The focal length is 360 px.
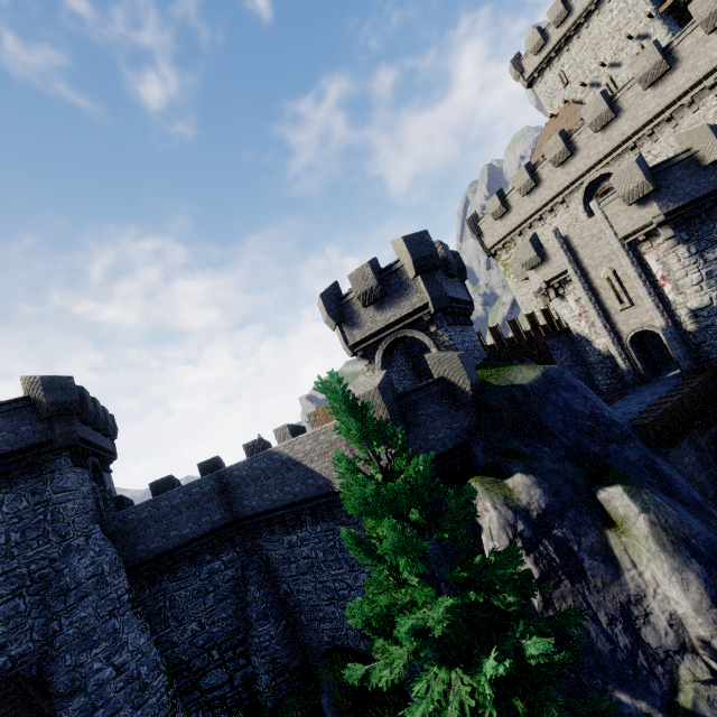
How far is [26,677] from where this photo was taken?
1322 centimetres

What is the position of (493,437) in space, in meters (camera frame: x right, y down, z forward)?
(4.90, 2.87, 13.02)

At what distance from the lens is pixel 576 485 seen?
11500 millimetres

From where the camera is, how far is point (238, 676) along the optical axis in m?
17.0

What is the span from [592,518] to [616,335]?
16329 mm

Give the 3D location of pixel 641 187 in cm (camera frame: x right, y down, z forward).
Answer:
(1493, -902, 1892)

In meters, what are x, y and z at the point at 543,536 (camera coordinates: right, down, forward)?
(5.52, 5.28, 10.66)

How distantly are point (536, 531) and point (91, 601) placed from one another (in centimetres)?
1693

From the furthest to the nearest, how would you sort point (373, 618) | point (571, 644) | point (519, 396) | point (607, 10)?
point (607, 10)
point (519, 396)
point (571, 644)
point (373, 618)

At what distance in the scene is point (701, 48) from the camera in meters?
18.9

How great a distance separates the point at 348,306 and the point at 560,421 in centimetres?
1080

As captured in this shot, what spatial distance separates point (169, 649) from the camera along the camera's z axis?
16.8m

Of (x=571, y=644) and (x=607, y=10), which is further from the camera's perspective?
(x=607, y=10)

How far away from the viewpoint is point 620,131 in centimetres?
2273

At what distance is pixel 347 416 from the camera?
8844mm

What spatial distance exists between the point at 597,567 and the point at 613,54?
4219 cm

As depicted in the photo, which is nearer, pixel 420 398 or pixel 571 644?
pixel 571 644

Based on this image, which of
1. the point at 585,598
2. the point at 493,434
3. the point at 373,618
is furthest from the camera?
the point at 493,434

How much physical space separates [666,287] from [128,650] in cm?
3084

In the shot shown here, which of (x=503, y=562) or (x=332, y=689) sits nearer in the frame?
(x=503, y=562)

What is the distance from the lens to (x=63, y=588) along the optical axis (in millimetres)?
14148

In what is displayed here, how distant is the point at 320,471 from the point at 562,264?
20.7m

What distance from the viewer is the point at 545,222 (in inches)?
1121
